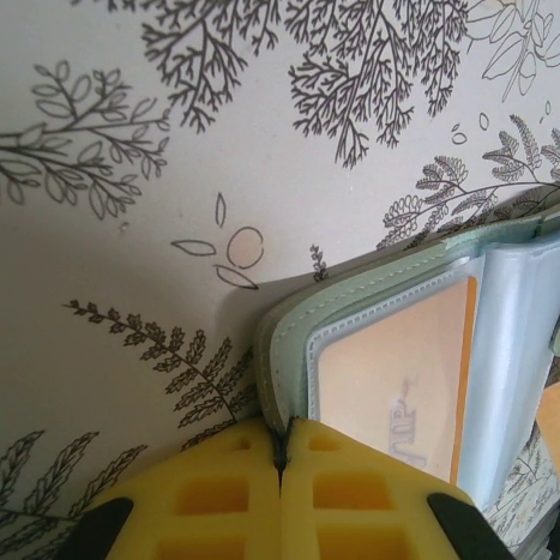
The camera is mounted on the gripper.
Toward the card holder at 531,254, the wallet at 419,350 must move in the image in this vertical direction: up.
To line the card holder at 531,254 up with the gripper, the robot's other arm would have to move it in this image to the left.
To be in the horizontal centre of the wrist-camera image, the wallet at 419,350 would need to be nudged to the left.
